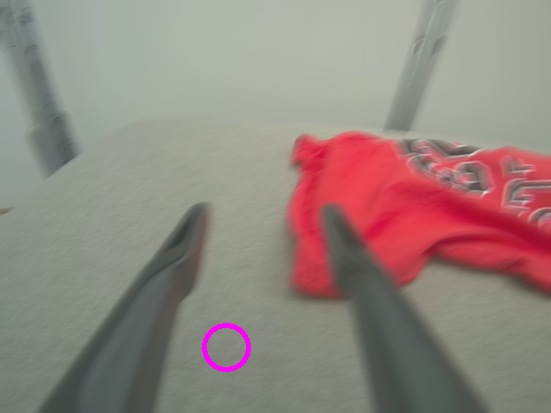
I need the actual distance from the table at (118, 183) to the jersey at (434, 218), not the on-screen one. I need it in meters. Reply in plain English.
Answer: Best guess: 0.328 metres.
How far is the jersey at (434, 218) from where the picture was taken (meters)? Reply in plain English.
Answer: Somewhere near 0.266 metres.
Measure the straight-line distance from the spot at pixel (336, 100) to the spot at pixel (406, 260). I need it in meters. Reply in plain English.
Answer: 0.655 metres
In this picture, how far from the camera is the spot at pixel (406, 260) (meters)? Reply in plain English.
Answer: The spot at pixel (406, 260) sits about 0.218 metres away.
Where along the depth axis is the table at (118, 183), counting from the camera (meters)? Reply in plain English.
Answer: I'd say 0.305 metres.
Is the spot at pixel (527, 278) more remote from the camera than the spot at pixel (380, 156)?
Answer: no
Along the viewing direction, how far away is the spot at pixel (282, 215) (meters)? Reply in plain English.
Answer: Its depth is about 0.279 metres.
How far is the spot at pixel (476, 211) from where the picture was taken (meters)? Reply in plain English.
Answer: Depth: 0.266 metres.
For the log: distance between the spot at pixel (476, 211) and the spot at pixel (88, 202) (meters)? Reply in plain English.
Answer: Estimated: 0.380 metres.
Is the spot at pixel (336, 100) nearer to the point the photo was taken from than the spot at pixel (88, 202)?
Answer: no
